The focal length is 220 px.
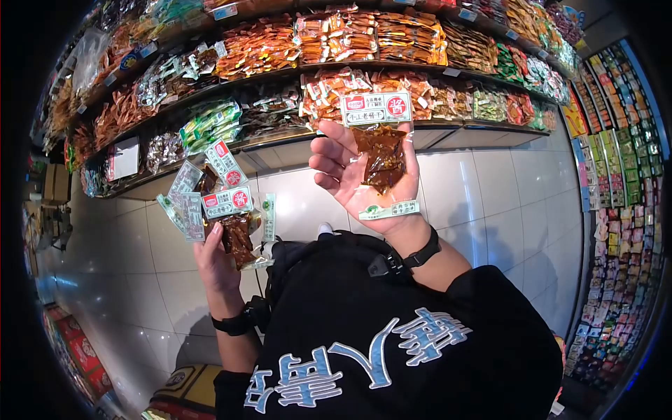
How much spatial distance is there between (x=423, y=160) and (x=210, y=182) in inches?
63.04

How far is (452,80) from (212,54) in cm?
109.4

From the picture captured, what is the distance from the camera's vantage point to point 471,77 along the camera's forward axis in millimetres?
883

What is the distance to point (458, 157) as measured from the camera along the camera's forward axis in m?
1.66

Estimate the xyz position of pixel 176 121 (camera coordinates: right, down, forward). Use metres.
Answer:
(-0.832, -0.418, 0.717)

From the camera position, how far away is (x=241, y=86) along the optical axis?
75.3 centimetres

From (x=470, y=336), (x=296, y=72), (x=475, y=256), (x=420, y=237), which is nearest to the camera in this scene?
(x=470, y=336)

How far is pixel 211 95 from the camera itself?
0.68 meters

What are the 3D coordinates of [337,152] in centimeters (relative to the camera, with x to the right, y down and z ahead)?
(-1.4, -5.9, 22.2)

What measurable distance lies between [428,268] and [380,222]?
0.393 feet

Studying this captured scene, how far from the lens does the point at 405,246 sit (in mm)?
290

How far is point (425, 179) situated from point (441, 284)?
4.780 ft

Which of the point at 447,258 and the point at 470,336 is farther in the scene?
the point at 447,258

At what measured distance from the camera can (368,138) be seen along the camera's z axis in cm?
21.6

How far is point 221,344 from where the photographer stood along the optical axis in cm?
26.6

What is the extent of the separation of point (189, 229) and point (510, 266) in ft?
8.01

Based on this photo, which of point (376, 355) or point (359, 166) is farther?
point (359, 166)

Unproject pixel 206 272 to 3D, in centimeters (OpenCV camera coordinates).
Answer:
(-19.6, 8.7, 23.6)

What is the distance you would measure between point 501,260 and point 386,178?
83.74 inches

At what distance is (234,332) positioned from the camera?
0.27m

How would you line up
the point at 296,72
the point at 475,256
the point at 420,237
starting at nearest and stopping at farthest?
the point at 420,237 < the point at 296,72 < the point at 475,256

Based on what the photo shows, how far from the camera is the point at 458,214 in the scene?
5.346ft
